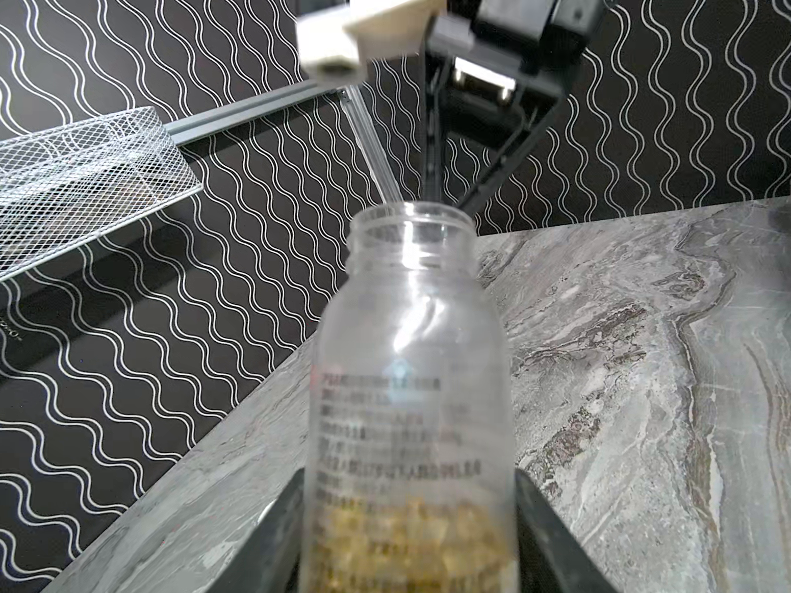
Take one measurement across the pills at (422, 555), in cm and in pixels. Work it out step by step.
Real size ≈ 4.0 cm
Edges: (312, 554), (513, 556)
Apparent size = sqrt((513 - 312)^2 + (556 - 554)^2) = 201 px
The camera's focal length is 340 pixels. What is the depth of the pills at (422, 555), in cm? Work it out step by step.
Depth = focal length * real size / apparent size = 340 * 4.0 / 201 = 6.8 cm
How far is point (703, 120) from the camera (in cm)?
48.6
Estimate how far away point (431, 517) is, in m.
0.062
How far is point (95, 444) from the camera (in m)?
0.482
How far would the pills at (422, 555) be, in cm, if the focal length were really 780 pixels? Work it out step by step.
Depth = focal length * real size / apparent size = 780 * 4.0 / 201 = 15.5 cm
